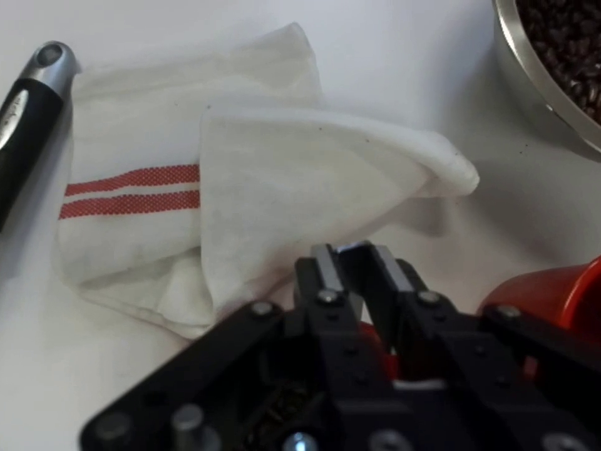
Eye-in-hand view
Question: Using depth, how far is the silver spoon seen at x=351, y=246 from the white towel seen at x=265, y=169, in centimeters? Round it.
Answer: 7 cm.

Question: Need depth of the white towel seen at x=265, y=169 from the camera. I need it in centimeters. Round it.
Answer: 22 cm.

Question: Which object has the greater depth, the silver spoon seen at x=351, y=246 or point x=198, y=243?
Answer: Point x=198, y=243.

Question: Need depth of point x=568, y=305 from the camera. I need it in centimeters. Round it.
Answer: 19 cm.

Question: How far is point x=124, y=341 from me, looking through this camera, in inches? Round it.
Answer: 10 in.

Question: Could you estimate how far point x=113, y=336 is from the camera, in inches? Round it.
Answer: 10 in.

